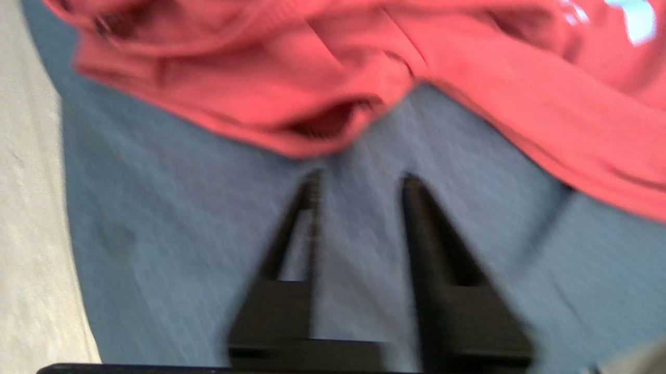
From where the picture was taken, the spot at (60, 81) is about 14.2 cm away.
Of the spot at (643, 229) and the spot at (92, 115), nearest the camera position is the spot at (92, 115).
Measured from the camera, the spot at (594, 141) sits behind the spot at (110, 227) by 4.1 cm.
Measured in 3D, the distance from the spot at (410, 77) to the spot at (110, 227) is 15.5 cm.
